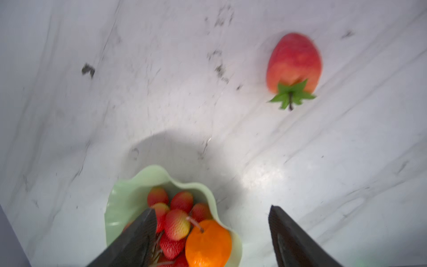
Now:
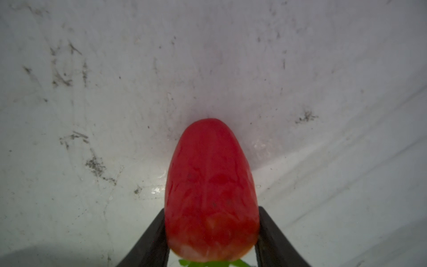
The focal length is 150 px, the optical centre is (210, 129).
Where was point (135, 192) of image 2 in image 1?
[237, 89]
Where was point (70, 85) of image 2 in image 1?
[222, 24]
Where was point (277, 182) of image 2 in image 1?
[329, 80]
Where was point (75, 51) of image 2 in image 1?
[230, 8]
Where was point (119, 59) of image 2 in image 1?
[249, 10]
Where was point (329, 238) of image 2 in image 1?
[372, 134]
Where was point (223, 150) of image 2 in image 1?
[301, 40]
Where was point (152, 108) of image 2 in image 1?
[259, 34]
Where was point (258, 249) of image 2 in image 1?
on the gripper
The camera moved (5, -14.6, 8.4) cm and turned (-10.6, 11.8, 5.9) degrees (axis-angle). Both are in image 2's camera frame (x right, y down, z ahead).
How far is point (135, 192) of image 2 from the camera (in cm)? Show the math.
In image 1: (237, 89)
Lens distortion: small
With the camera's turn undone = (237, 89) rotated by (10.6, -11.8, -5.9) degrees = (201, 57)
Shift in y = 57 - 192 = -135 px
Pixels from centre = 57 - 129 = -72 px
Depth = (focal length * move down - pixels from centre * move ahead) / shift = (150 * (-14.6) - (-72) * 8.4) / (-135) = (-2190 - (-604.8)) / (-135) = -1585.2 / (-135) = 11.7 cm
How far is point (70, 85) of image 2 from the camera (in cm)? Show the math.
In image 1: (222, 24)
Lens distortion: small, but non-square pixels can throw off triangulation
Depth ≈ 9.5 cm
